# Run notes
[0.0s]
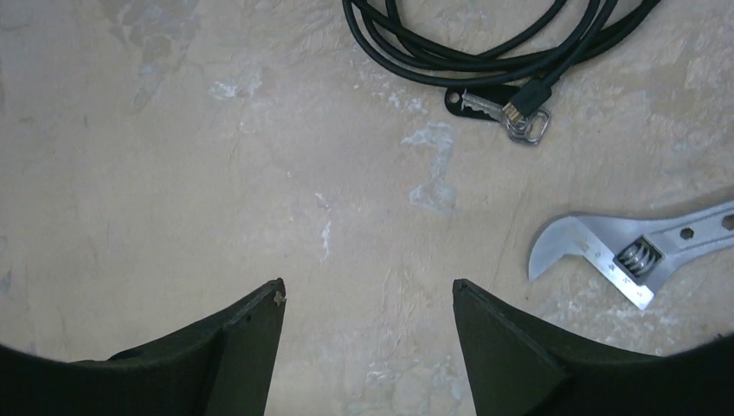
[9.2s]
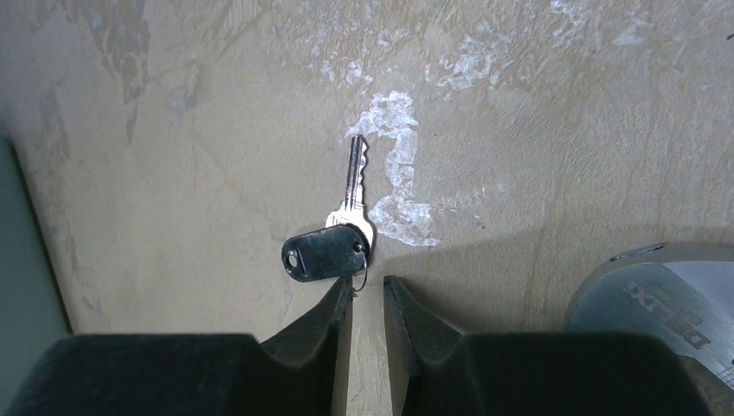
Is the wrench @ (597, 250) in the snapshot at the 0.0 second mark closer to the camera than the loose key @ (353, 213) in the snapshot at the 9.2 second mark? nope
